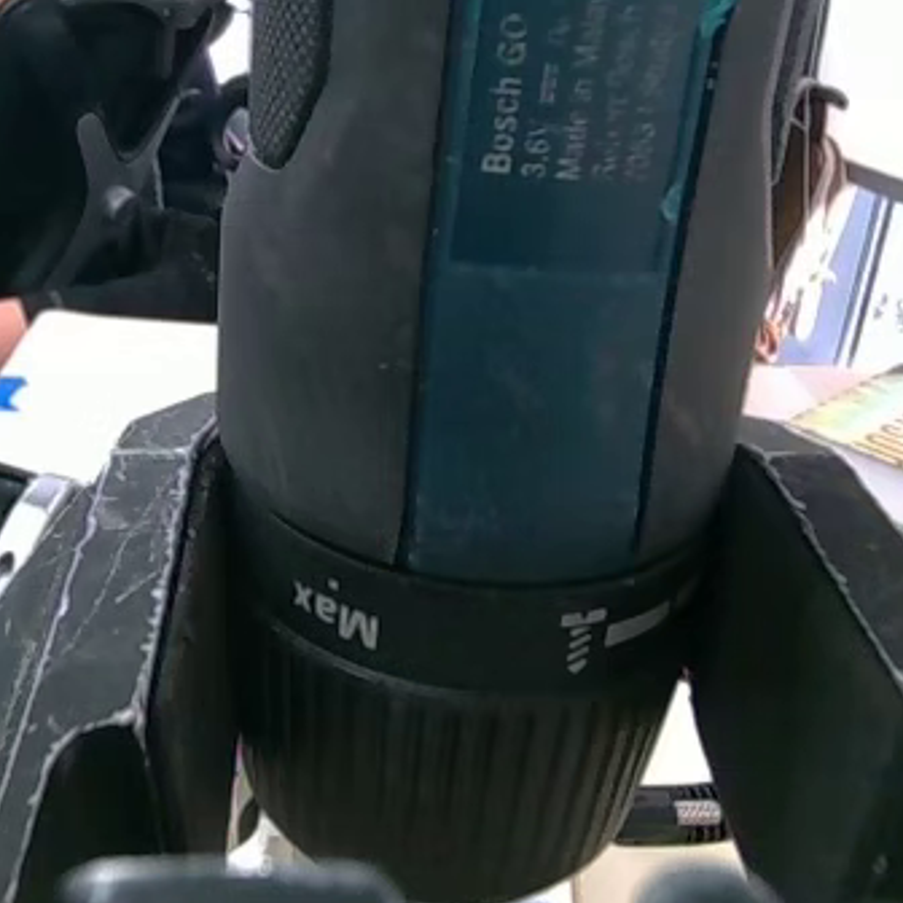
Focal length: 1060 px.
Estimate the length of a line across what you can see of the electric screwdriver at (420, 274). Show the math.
Actual span ≈ 3.5 cm
Endpoints: (224, 258), (762, 303)
Span in pixels = √((762 - 224)² + (303 - 258)²) = 540 px
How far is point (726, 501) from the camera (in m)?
0.078
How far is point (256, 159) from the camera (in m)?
0.067
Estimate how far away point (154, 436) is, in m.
0.080
